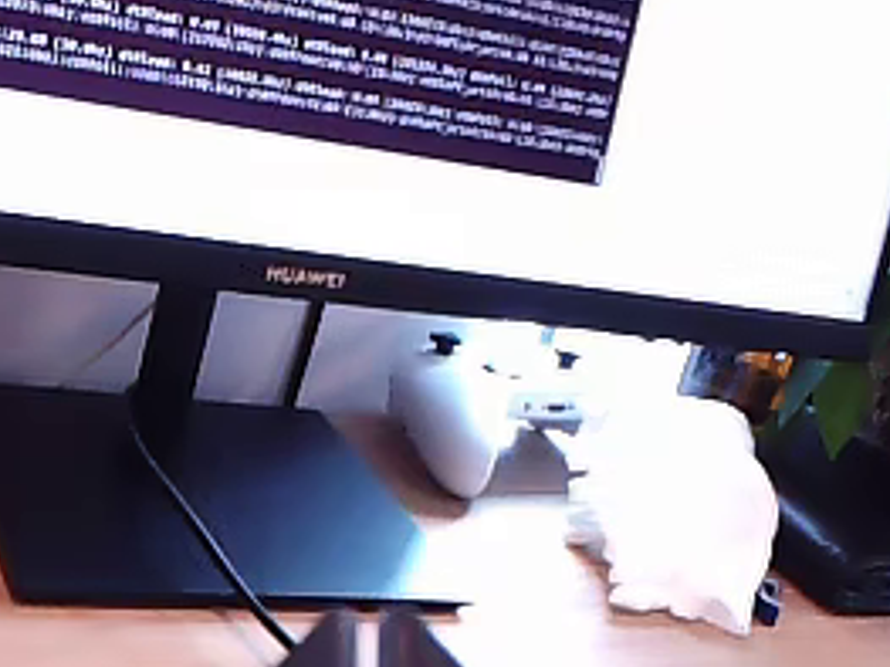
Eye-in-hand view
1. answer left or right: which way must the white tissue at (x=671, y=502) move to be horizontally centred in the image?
left
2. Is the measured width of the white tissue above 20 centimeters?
No.
